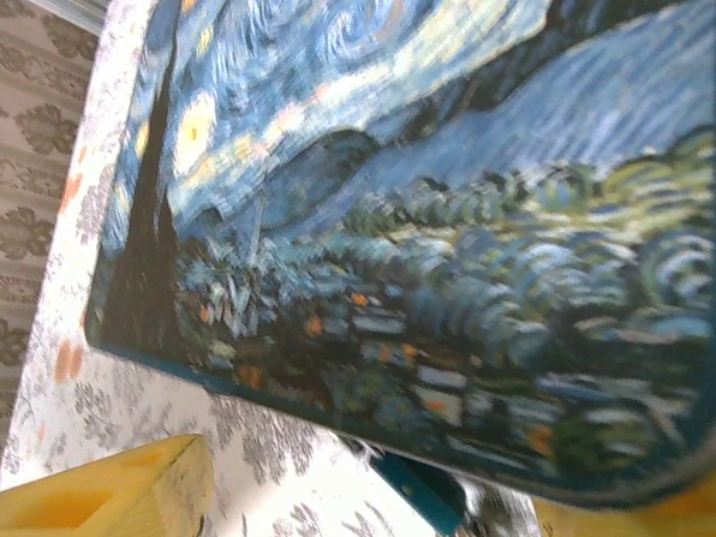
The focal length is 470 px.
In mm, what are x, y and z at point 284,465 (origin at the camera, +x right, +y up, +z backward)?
(-29, -78, -184)

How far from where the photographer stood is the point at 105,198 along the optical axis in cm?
43.1

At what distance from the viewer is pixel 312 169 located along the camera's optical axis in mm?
88

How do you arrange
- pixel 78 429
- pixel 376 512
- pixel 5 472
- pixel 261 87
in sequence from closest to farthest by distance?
pixel 261 87 → pixel 376 512 → pixel 78 429 → pixel 5 472

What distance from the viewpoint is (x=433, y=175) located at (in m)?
0.07

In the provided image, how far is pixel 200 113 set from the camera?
12.4cm

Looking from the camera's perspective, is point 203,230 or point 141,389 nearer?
point 203,230

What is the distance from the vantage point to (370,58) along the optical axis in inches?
3.27

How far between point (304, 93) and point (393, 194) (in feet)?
0.11

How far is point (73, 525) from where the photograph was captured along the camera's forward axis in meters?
0.06

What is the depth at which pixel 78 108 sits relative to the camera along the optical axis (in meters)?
0.65

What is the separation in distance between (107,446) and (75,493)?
280 millimetres

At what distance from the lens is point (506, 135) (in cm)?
6.5

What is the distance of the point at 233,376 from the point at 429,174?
5.6 centimetres

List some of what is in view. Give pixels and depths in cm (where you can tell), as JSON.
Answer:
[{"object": "padlock", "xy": [427, 485]}, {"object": "box", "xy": [433, 227], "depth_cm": 6.9}]

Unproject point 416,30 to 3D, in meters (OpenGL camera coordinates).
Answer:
(0.010, 0.039, -0.077)

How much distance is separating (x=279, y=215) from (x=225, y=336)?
28 millimetres

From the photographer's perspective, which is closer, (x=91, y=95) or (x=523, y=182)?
(x=523, y=182)
